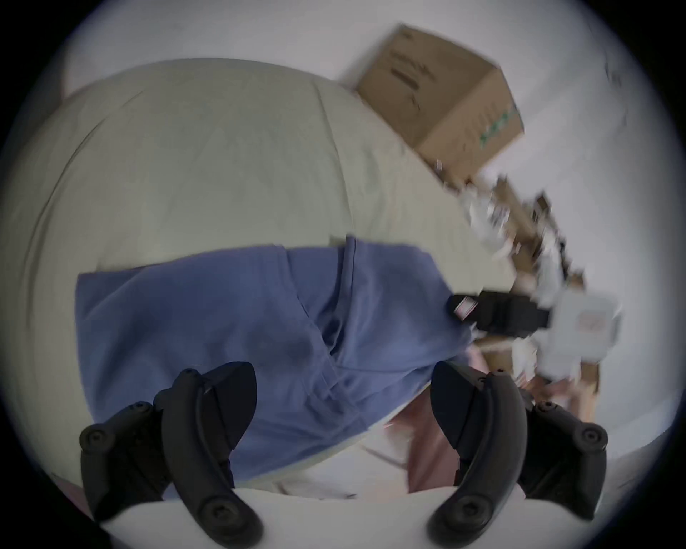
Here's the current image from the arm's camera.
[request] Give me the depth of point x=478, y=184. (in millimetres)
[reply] approx. 984 millimetres
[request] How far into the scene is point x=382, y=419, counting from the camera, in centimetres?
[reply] approx. 18.1 centimetres
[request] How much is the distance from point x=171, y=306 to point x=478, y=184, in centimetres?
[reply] approx. 141.4 centimetres
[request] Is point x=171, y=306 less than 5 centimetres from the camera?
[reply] nope
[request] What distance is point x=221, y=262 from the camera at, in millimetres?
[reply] approx. 158 millimetres
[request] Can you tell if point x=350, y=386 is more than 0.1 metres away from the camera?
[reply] yep
